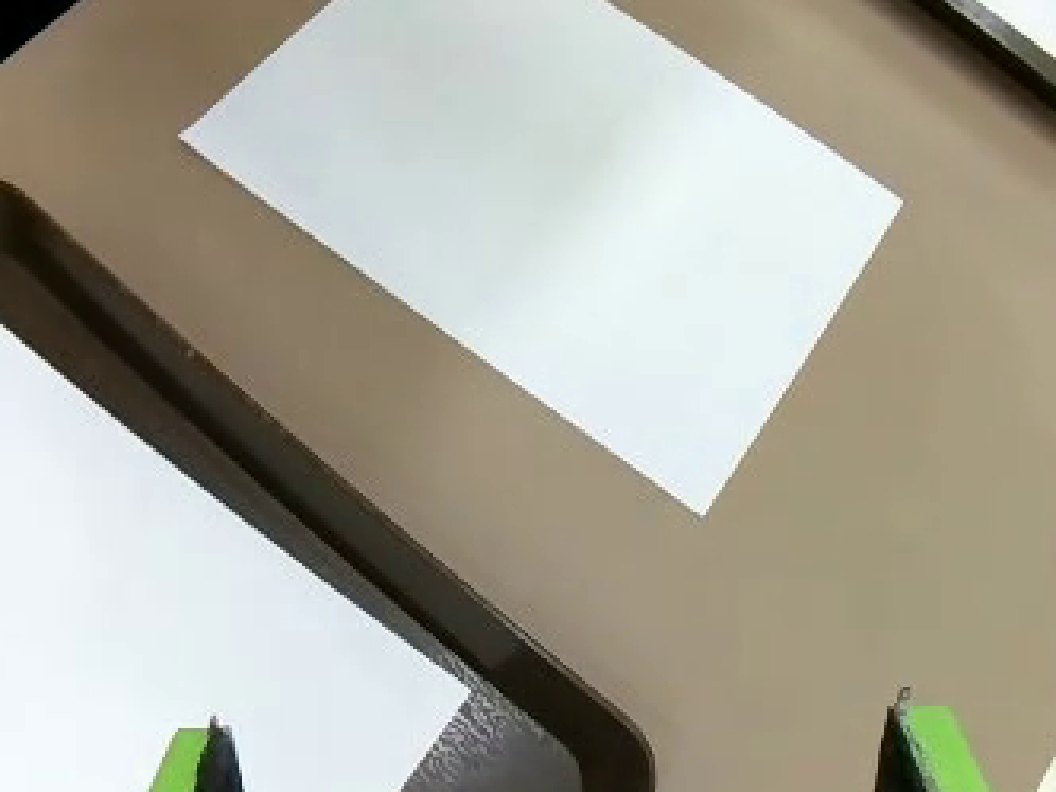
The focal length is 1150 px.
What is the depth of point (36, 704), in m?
0.407
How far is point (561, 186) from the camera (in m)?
0.541
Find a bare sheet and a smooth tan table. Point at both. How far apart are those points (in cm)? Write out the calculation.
Bare sheet: at (555, 198), depth ~ 53.8 cm
Smooth tan table: at (952, 475), depth ~ 51.8 cm
Gap across the image ~ 22.9 cm
Depth gap = 53.8 - 51.8 = 2.0 cm
Total distance = sqrt(gap across the image**2 + depth gap**2) = sqrt(22.9**2 + 2.0**2) = 23.0 cm
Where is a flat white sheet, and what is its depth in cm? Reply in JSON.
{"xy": [27, 628], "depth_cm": 41.8}
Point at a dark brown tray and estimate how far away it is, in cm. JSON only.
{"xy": [520, 777], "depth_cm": 43.0}
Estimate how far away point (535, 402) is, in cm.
49.7
